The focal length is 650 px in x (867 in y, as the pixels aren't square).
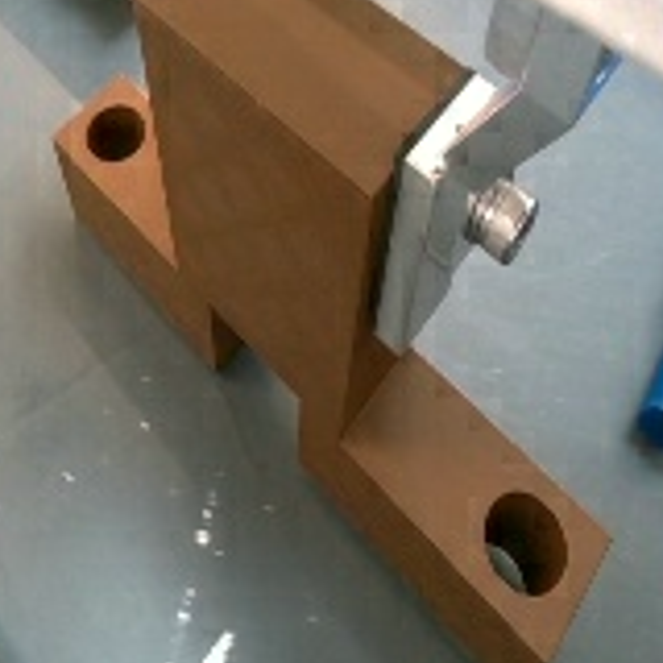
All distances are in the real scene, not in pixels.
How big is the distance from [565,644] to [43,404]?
164 mm

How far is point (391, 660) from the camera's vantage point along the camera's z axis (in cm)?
18.1

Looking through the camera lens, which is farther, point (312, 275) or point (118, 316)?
point (118, 316)

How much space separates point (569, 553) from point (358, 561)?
0.193ft

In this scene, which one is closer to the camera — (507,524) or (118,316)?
(507,524)

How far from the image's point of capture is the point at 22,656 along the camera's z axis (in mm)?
169

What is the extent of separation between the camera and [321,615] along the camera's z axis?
18.3cm

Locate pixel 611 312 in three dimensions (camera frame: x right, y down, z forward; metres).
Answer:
(0.095, -0.005, 0.232)

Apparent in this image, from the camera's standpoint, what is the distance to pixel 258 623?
18.0cm

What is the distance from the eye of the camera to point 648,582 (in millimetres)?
198

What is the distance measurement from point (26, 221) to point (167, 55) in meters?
0.124

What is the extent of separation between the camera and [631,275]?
0.784 feet

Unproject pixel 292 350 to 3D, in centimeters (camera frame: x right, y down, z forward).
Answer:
(-1.0, 0.3, 15.7)

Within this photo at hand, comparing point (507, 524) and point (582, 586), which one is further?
point (507, 524)

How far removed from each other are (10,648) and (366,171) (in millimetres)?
142

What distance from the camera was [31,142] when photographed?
23.6 cm

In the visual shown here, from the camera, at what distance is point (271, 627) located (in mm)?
180

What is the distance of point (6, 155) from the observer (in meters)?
0.233

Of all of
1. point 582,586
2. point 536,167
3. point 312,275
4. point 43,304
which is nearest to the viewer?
point 312,275

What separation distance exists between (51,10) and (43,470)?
15.8cm

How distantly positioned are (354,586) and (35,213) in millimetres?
148

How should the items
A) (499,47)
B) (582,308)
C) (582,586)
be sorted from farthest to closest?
(582,308), (582,586), (499,47)

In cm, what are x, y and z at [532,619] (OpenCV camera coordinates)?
(4.5, 4.9, 15.1)
